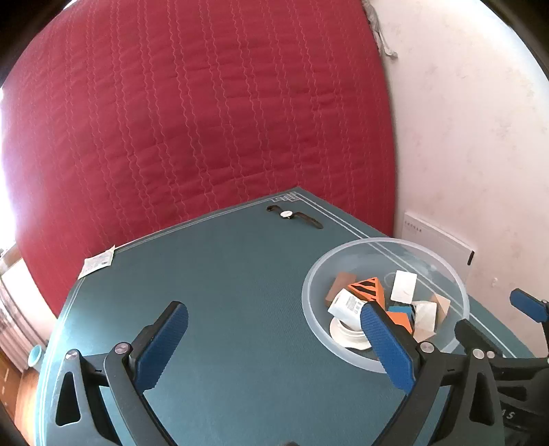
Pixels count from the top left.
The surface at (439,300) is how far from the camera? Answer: Roughly 19.2 cm.
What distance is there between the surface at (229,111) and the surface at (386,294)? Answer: Just about 58.4 cm.
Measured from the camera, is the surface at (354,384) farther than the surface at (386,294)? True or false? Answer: false
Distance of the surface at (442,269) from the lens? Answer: 23.6 cm or so.
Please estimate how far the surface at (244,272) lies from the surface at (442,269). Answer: 31.8 cm or so.
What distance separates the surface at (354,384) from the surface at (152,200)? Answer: Estimated: 63.9 cm.
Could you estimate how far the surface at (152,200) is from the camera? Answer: Its depth is about 54.4 cm.
